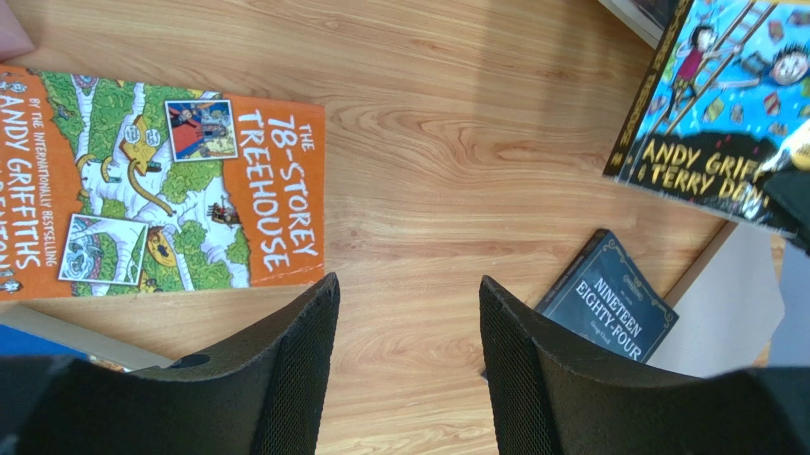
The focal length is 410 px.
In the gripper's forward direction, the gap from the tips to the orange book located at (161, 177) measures 10.8 cm.
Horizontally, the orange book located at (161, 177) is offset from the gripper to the left.
